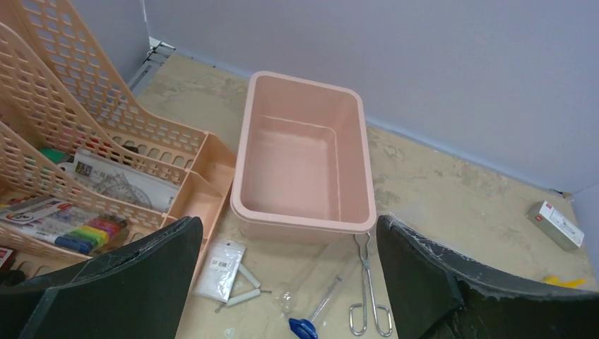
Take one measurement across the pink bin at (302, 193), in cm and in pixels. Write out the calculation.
Actual size ~ 21.2 cm
Opposite edges: (238, 151), (370, 170)
Size in pixels = sqrt((370 - 238)**2 + (170 - 151)**2) = 133 px
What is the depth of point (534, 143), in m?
0.73
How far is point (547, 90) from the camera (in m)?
0.61
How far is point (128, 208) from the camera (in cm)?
44.0
